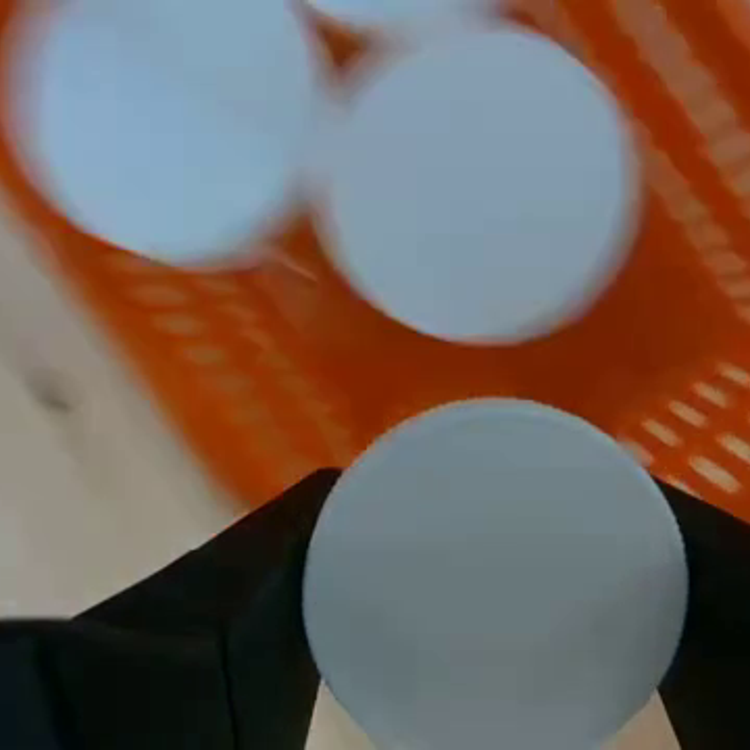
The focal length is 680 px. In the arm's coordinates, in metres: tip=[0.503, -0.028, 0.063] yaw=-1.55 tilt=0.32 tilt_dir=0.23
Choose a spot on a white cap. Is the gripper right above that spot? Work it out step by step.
White cap: at (496, 582)
Going straight down, the gripper lands at: (484, 500)
Error right in the image ≈ 0.001 m
Error up in the image ≈ -0.003 m
Image right, in the arm's axes = (cos(yaw), sin(yaw)) = (cos(-1.55), sin(-1.55)) = (0.021, -1.000)
Image up, in the arm's axes = (-sin(yaw), cos(yaw)) = (1.000, 0.021)
Move = error right · image right + error up · image up = 0.001 · (0.021, -1.000) + (-0.003) · (1.000, 0.021) = (-0.003, -0.001) m
Goal = tip + move = (0.503, -0.028) + (-0.003, -0.001) = (0.500, -0.029) m
Length of the move = √((-0.003)² + (-0.001)²) = 0.003 m
Lined up (within 0.02 m)? 0.003 < 0.02, so yes
